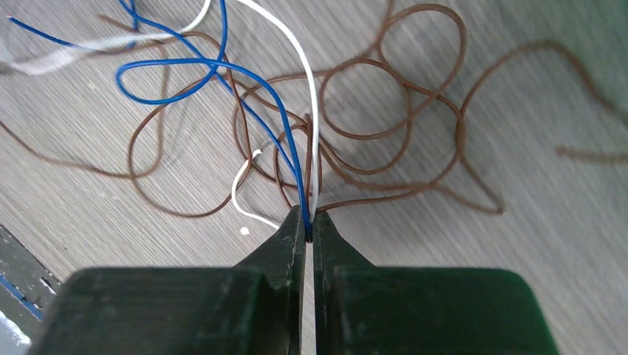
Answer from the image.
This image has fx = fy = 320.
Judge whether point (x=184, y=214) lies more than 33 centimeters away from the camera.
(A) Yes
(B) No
B
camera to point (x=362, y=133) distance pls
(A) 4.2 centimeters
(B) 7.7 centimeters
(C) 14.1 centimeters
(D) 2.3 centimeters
C
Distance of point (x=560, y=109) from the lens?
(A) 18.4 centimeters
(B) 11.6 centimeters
B
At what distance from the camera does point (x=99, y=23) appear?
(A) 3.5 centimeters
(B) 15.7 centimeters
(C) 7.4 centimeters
B
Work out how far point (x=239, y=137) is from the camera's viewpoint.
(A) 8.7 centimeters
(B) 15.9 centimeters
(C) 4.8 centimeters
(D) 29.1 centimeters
B
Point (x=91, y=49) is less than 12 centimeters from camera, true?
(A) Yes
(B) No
B
